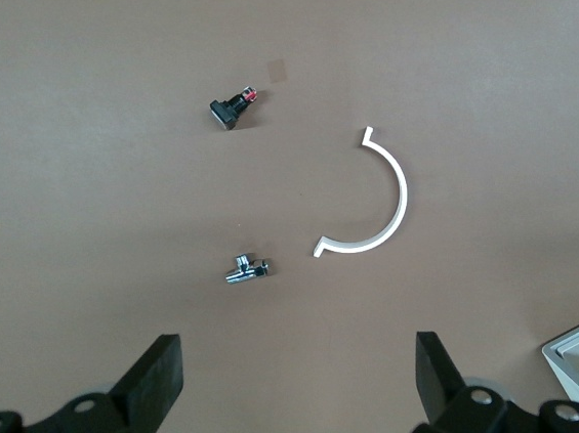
How far forward, along the gripper's axis, is the curved white plastic strip at (346, 248) from the tips of the jaws? Report lengths in centimeters. Roughly is fine.
39 centimetres

The distance from the gripper fingertips to the metal screw at (565, 412) is what? Report lengths in centimeters. Roughly is fine.
10 centimetres

Relative to my fingertips, how far to the side is the curved white plastic strip at (346, 248)? Report lengths in centimeters. Roughly is fine.
right 4 centimetres

